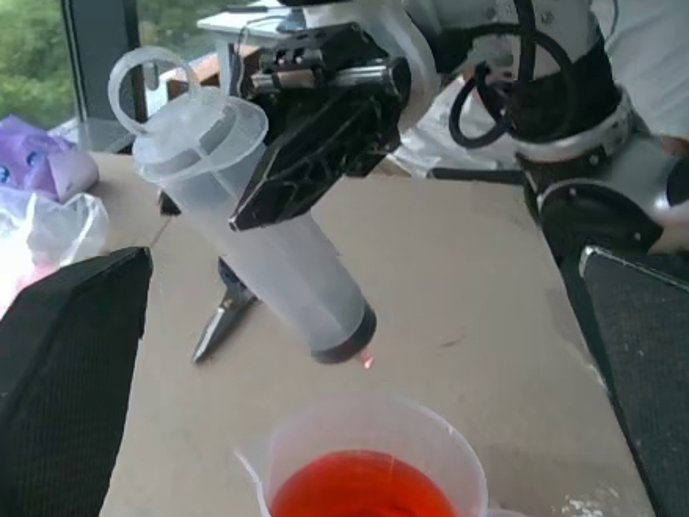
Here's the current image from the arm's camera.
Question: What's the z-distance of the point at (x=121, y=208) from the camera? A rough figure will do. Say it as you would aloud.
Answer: sixty-five centimetres

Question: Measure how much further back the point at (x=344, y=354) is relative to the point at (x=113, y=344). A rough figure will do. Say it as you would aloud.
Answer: twenty-three centimetres

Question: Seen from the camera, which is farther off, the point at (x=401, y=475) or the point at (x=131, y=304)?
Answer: the point at (x=401, y=475)

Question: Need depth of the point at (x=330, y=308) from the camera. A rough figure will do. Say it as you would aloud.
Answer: twenty-nine centimetres

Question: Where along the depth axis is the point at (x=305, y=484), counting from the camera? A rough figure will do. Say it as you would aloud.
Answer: thirty centimetres

